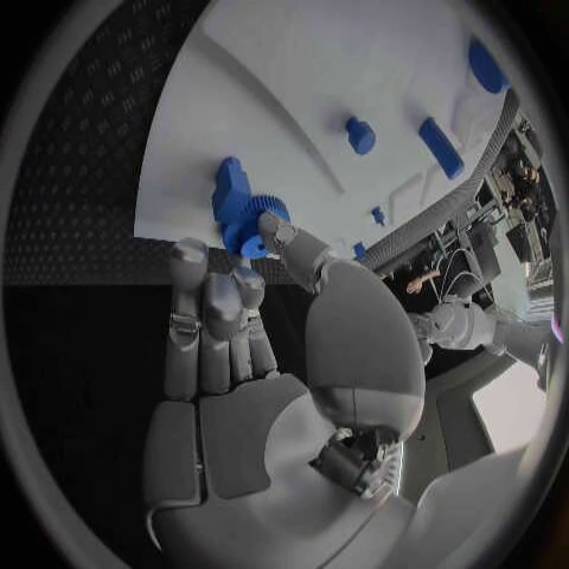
**Depth comparison between the point at (x=409, y=236) and the point at (x=266, y=154): which is farther? Answer in a sentence.**
Given the point at (x=409, y=236) and the point at (x=266, y=154), the farther one from the lens is the point at (x=409, y=236).

**Camera-to-point at (x=243, y=238) range? Answer in a sentence.**
Measured from the camera, the point at (x=243, y=238) is 122 millimeters away.

**Of the point at (x=324, y=138) and the point at (x=400, y=227), which sits deeper in the scene? Answer in a sentence.**
Of the two, the point at (x=324, y=138) and the point at (x=400, y=227), the farther is the point at (x=400, y=227).

**Is the point at (x=208, y=236) in excess of 290 millimeters from the lens? Write 1 for yes and 0 for no.**
0

